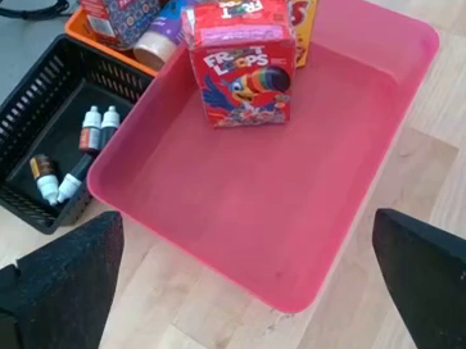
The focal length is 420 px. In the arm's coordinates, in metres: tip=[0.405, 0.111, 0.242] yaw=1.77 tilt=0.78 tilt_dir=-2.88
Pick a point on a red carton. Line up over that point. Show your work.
Red carton: pixel (240, 58)
Going straight down, the gripper lands at: (241, 303)
Error right in the image: about 0.004 m
Error up in the image: about 0.148 m
Image right, in the arm's axes = (cos(yaw), sin(yaw)) = (cos(1.77), sin(1.77)) = (-0.198, 0.980)
Image up, in the arm's axes = (-sin(yaw), cos(yaw)) = (-0.980, -0.198)
Move = error right * image right + error up * image up = 0.004 * (-0.198, 0.980) + 0.148 * (-0.980, -0.198) = (-0.146, -0.025) m
New position = tip + move = (0.405, 0.111) + (-0.146, -0.025) = (0.259, 0.086) m
Distance to move = sqrt((-0.146)^2 + (-0.025)^2) = 0.148 m
Lined up already (within 0.02 m)? 0.148 >= 0.02, so no
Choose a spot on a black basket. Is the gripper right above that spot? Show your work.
Black basket: pixel (30, 141)
Going straight down, the gripper lands at: (241, 303)
Error right in the image: about -0.195 m
Error up in the image: about 0.145 m
Image right, in the arm's axes = (cos(yaw), sin(yaw)) = (cos(1.77), sin(1.77)) = (-0.198, 0.980)
Image up, in the arm's axes = (-sin(yaw), cos(yaw)) = (-0.980, -0.198)
Move = error right * image right + error up * image up = -0.195 * (-0.198, 0.980) + 0.145 * (-0.980, -0.198) = (-0.103, -0.220) m
New position = tip + move = (0.405, 0.111) + (-0.103, -0.220) = (0.302, -0.109) m
Distance to move = sqrt((-0.103)^2 + (-0.220)^2) = 0.243 m
Lined up (within 0.02 m)? 0.243 >= 0.02, so no
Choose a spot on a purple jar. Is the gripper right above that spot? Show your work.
Purple jar: pixel (164, 26)
Going straight down, the gripper lands at: (241, 303)
Error right in the image: about -0.061 m
Error up in the image: about 0.233 m
Image right, in the arm's axes = (cos(yaw), sin(yaw)) = (cos(1.77), sin(1.77)) = (-0.198, 0.980)
Image up, in the arm's axes = (-sin(yaw), cos(yaw)) = (-0.980, -0.198)
Move = error right * image right + error up * image up = -0.061 * (-0.198, 0.980) + 0.233 * (-0.980, -0.198) = (-0.216, -0.106) m
New position = tip + move = (0.405, 0.111) + (-0.216, -0.106) = (0.189, 0.005) m
Distance to move = sqrt((-0.216)^2 + (-0.106)^2) = 0.241 m
Lined up (within 0.02 m)? 0.241 >= 0.02, so no
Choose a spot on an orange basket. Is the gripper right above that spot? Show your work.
Orange basket: pixel (132, 59)
Going straight down, the gripper lands at: (241, 303)
Error right in the image: about -0.086 m
Error up in the image: about 0.194 m
Image right, in the arm's axes = (cos(yaw), sin(yaw)) = (cos(1.77), sin(1.77)) = (-0.198, 0.980)
Image up, in the arm's axes = (-sin(yaw), cos(yaw)) = (-0.980, -0.198)
Move = error right * image right + error up * image up = -0.086 * (-0.198, 0.980) + 0.194 * (-0.980, -0.198) = (-0.173, -0.123) m
New position = tip + move = (0.405, 0.111) + (-0.173, -0.123) = (0.232, -0.012) m
Distance to move = sqrt((-0.173)^2 + (-0.123)^2) = 0.212 m
Lined up (within 0.02 m)? 0.212 >= 0.02, so no
